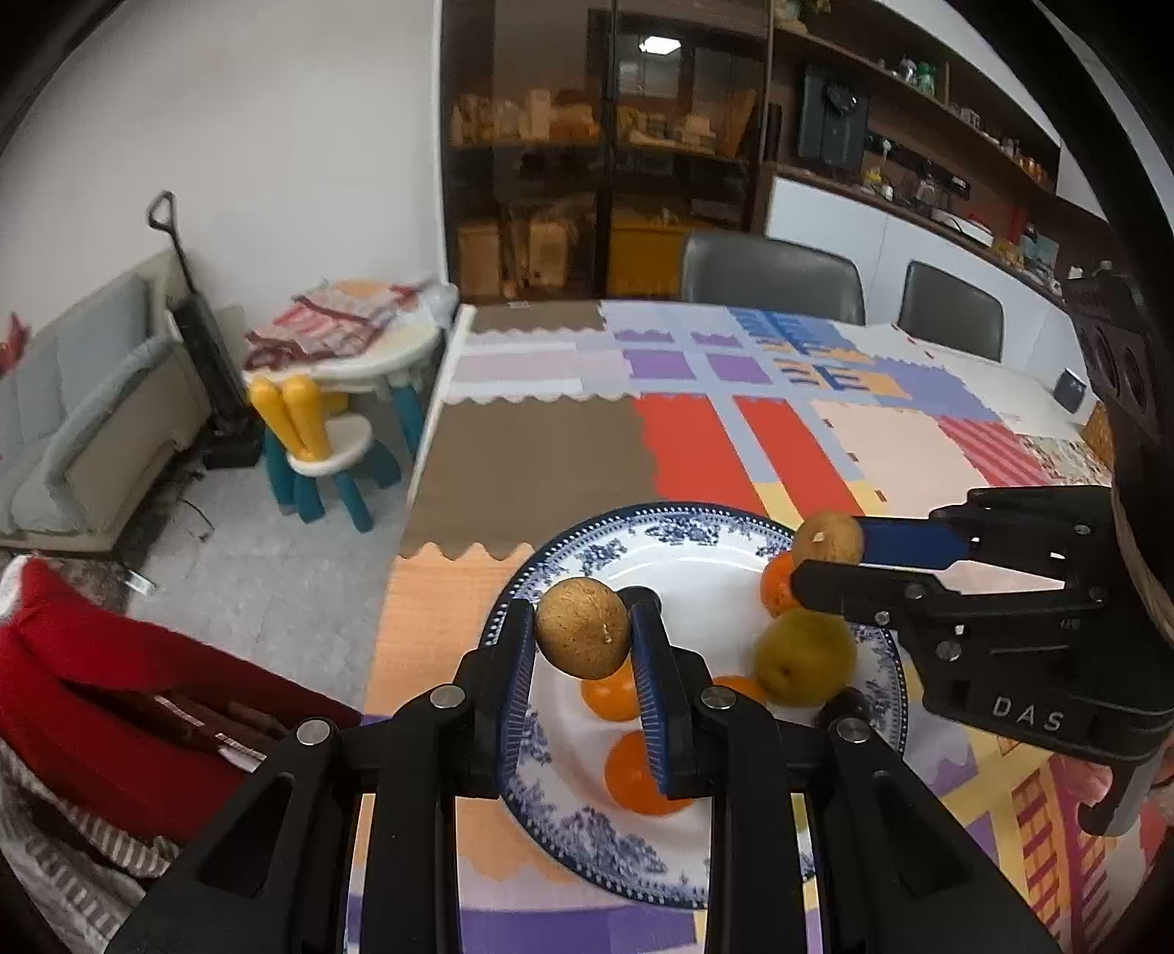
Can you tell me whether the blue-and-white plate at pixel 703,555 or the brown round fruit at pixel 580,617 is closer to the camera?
The brown round fruit
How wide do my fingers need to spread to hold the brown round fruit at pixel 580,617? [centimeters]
2.4 cm
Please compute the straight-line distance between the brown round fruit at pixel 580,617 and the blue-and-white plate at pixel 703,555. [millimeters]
155 mm
